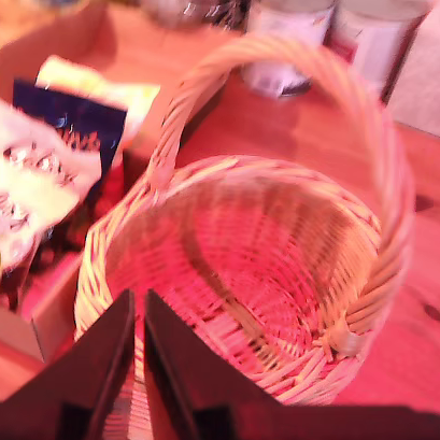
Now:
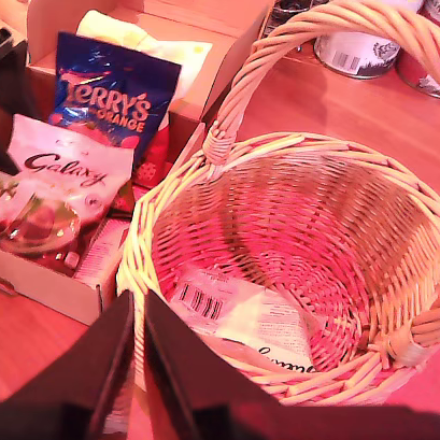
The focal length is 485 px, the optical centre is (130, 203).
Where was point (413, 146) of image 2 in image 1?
[341, 154]
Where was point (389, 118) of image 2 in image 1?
[316, 131]
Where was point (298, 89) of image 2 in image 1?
[230, 114]
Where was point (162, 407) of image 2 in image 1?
on the gripper
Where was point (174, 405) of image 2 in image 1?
on the gripper
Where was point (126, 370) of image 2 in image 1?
on the gripper
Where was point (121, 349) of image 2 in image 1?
on the gripper
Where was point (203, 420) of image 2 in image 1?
on the gripper
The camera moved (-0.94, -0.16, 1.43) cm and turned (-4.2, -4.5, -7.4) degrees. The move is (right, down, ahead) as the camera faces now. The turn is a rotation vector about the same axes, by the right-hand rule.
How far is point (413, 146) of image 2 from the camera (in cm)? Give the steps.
In image 1: (341, 154)
Lens distortion: small
Without the rotation = (341, 154) rotated by (4.2, 4.5, 7.4) degrees = (397, 147)
Disparity in x = 397 - 413 = -16 px
Pixels from centre = 397 - 130 = 267 px
Depth = (focal length * move right - pixels from centre * move ahead) / disparity = (485 * (-0.94) - 267 * 1.43) / (-16) = (-455.9 - 381.81) / (-16) = -837.71 / (-16) = 52.4 cm
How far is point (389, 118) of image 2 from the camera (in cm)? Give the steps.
In image 1: (316, 131)
Lens distortion: small
Without the rotation = (316, 131) rotated by (4.2, 4.5, 7.4) degrees = (374, 120)
Disparity in x = 374 - 389 = -15 px
Pixels from centre = 374 - 130 = 244 px
Depth = (focal length * move right - pixels from centre * move ahead) / disparity = (485 * (-0.94) - 244 * 1.43) / (-15) = (-455.9 - 348.92) / (-15) = -804.82 / (-15) = 53.7 cm
